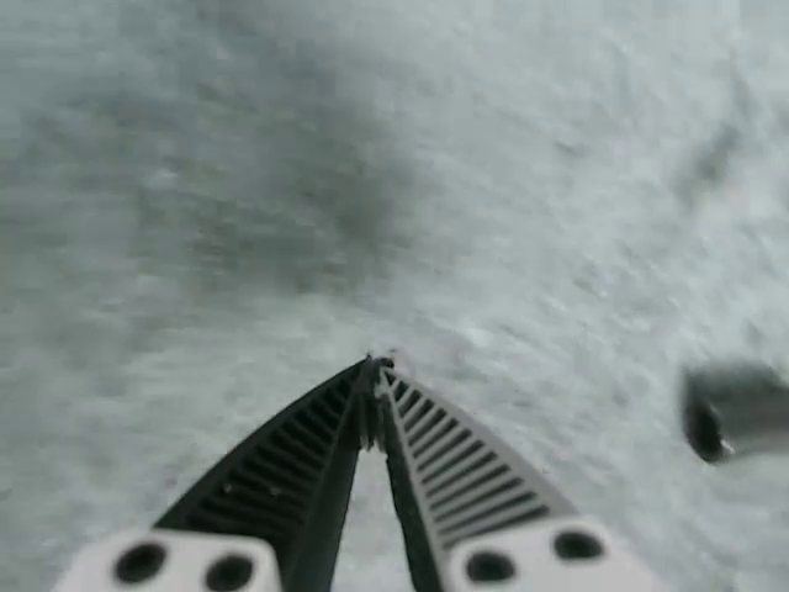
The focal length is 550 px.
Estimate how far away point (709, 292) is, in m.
0.17
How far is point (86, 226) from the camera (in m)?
0.14
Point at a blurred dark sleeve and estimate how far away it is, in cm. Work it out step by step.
Location: (735, 412)
Opposite edges: (734, 364), (734, 458)
Span in the image = 458 - 364 = 94 px
Physical span ≈ 2.7 cm
Distance from the camera = focal length × physical span / span in the image = 550 × 2.7 / 94 = 15.8 cm
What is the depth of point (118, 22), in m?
0.15
